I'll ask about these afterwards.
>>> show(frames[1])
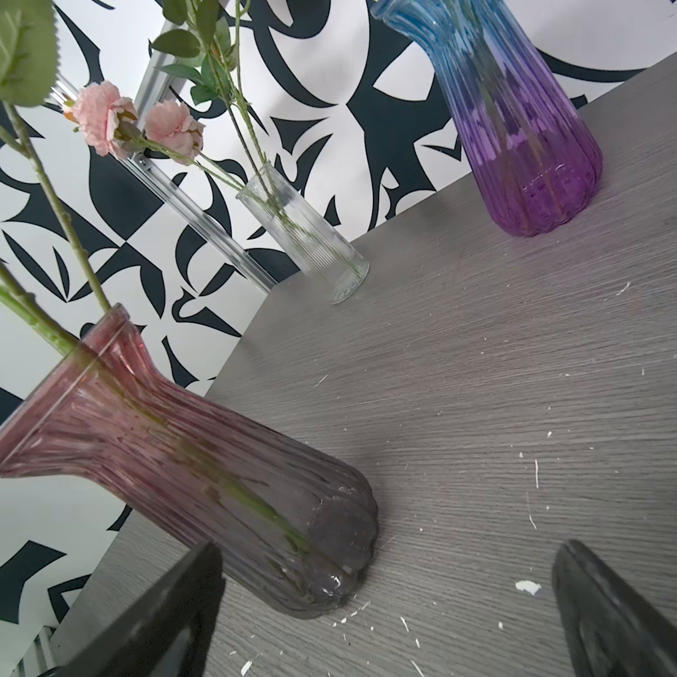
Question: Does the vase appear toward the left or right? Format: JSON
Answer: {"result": "left"}

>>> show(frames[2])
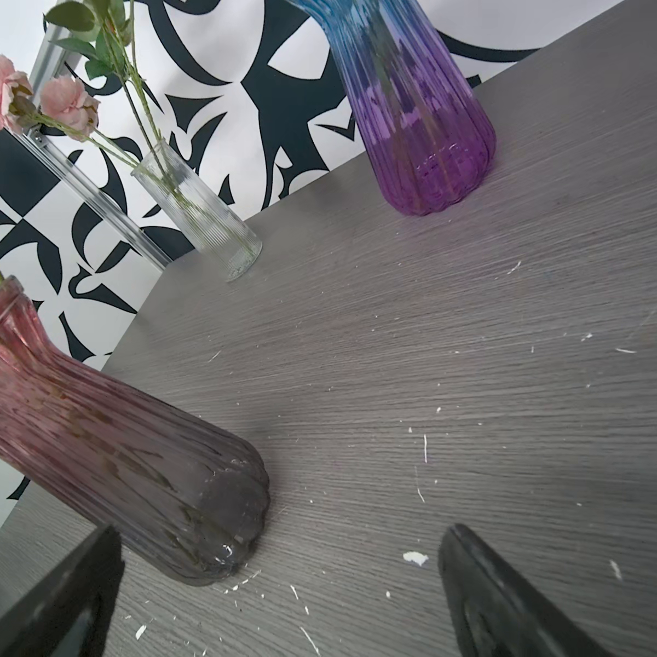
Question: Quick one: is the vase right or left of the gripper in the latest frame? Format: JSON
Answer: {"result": "left"}

